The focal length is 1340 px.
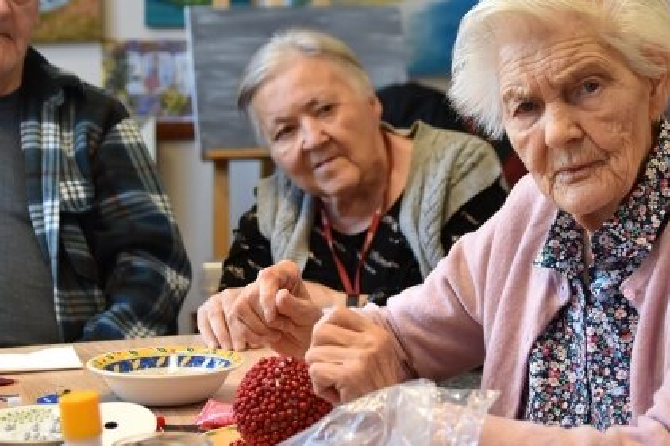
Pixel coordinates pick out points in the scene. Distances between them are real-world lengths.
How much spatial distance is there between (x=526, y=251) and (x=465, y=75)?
0.23 m

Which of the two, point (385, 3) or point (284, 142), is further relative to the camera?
point (385, 3)

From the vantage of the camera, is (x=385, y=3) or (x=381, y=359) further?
(x=385, y=3)

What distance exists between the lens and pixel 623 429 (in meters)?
1.30

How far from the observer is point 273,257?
2.81m

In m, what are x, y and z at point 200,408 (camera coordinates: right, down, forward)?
(-0.17, 0.24, 1.73)

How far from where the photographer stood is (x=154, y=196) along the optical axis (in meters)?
2.71

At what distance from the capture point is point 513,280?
1.64m

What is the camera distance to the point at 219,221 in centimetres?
417

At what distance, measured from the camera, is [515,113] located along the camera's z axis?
158 centimetres

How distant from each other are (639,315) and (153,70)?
10.7 ft

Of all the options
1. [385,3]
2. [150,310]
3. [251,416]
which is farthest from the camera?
[385,3]

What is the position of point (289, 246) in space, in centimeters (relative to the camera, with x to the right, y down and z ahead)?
(-9, 5, 278)

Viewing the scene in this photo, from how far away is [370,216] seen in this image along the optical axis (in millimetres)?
2781

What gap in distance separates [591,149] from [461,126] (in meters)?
1.94

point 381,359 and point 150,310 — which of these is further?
point 150,310

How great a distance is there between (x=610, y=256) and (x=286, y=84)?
1.39 metres

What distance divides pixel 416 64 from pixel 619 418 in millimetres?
3264

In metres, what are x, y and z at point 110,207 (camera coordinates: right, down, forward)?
(-0.45, -0.03, 2.69)

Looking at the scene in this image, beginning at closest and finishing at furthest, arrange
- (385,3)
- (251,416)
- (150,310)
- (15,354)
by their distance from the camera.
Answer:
(251,416) → (15,354) → (150,310) → (385,3)

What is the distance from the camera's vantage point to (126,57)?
4510 millimetres

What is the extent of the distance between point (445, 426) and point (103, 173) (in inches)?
64.2

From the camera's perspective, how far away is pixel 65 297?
2626mm
